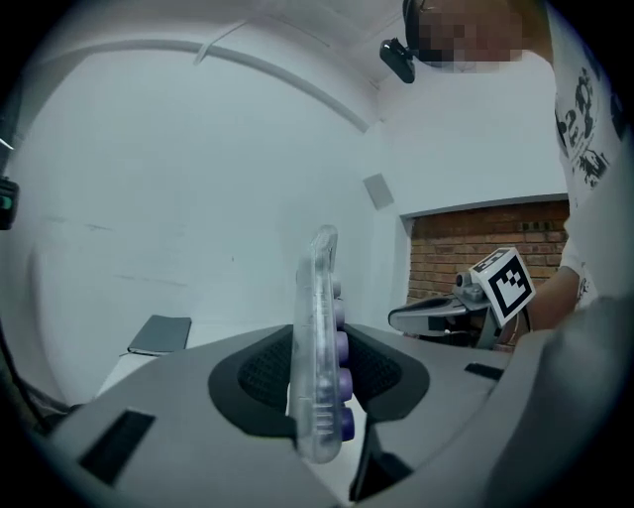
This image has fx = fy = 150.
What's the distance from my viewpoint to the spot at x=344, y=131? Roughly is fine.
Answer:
36 in.
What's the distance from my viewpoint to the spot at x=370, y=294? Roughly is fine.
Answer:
40 in.
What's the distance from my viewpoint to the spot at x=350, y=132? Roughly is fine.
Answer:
38 in.
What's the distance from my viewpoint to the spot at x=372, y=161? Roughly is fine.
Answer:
37 in.
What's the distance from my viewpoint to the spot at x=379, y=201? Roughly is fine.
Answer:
41 in.
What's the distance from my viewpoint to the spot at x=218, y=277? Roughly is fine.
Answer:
20 in.
